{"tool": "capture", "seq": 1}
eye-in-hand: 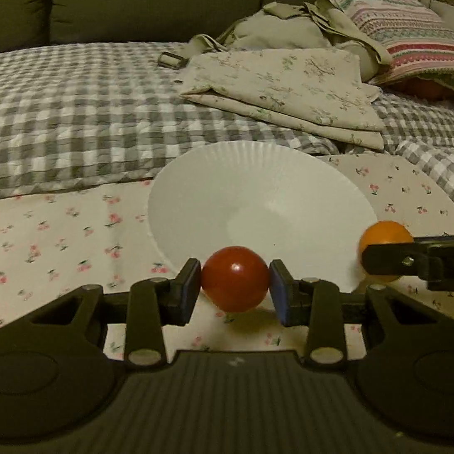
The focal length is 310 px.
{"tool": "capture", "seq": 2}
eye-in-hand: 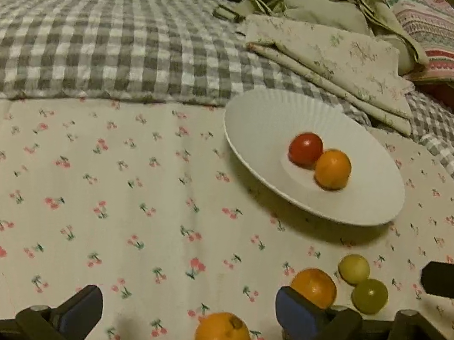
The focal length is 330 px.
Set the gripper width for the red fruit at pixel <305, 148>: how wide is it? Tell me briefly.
The red fruit at pixel <305, 148> has a width of 3.4 centimeters.
